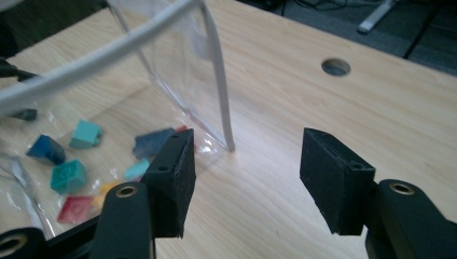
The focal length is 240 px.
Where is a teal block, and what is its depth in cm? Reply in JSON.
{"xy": [69, 178], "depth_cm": 29.7}
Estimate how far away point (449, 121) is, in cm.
33.2
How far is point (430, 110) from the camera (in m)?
0.344
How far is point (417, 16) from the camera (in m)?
1.562
